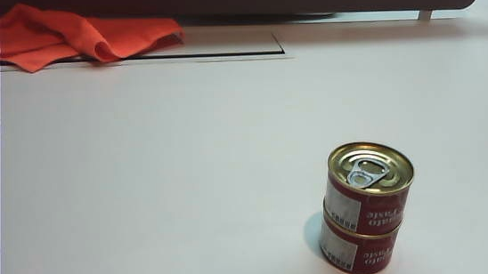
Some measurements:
The range from the camera to the can seen at x=370, y=175 is 25 centimetres.
The breadth of the can seen at x=370, y=175 is about 5 centimetres.
Along the camera's viewing axis, the orange cloth seen at x=36, y=37 is 57 centimetres out.
Between the can seen at x=370, y=175 and the orange cloth seen at x=36, y=37, the distance is 54 centimetres.
